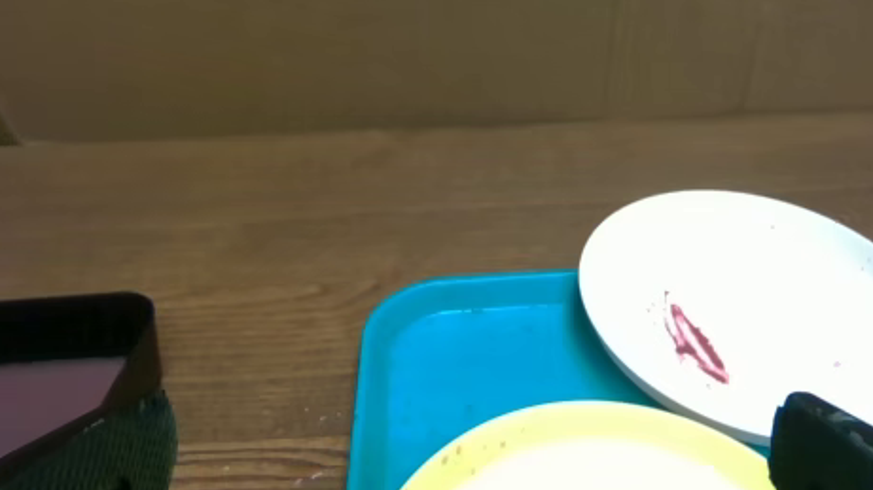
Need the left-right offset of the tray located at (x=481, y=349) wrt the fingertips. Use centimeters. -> 0.4 cm right
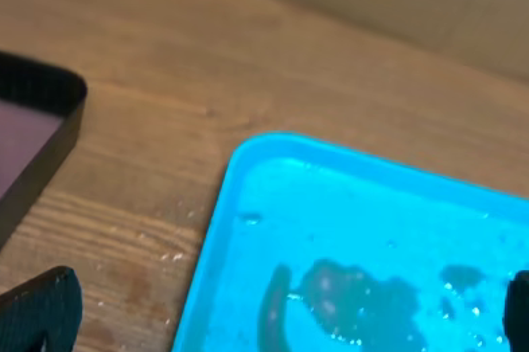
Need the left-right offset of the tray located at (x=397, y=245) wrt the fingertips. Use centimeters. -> 7.3 cm right
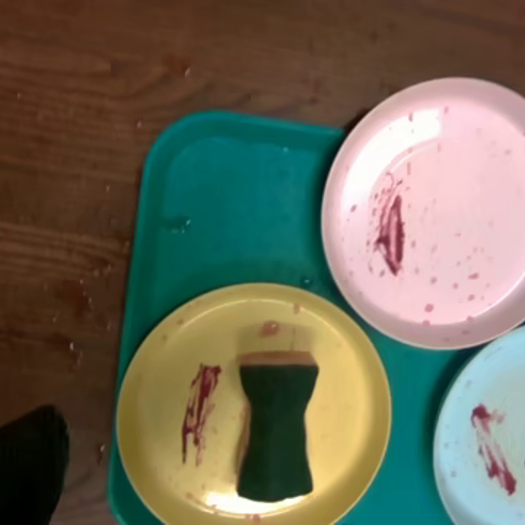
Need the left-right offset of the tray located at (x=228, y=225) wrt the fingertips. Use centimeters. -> 5.0 cm left
